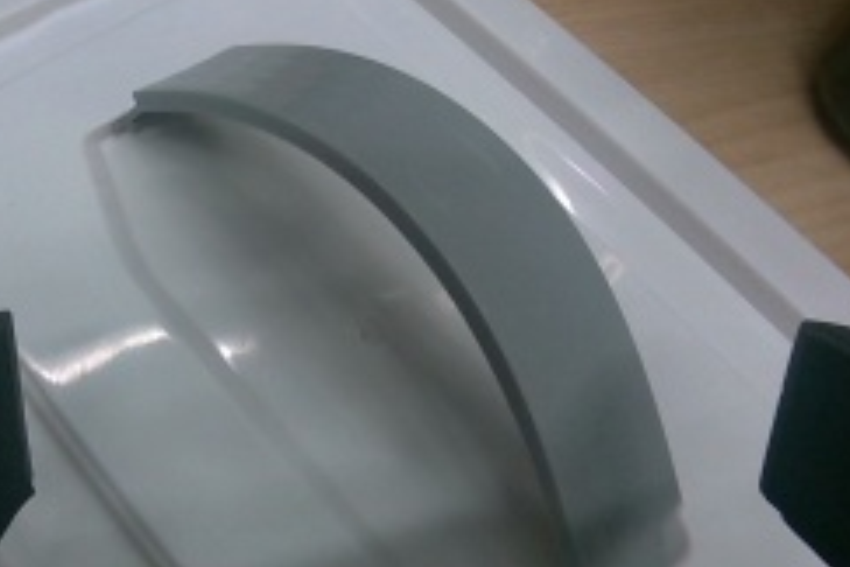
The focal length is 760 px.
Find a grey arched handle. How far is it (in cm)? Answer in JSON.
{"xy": [316, 92], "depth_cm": 13.1}
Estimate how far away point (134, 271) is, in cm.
14.6
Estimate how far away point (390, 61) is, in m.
0.175
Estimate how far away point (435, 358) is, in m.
0.145
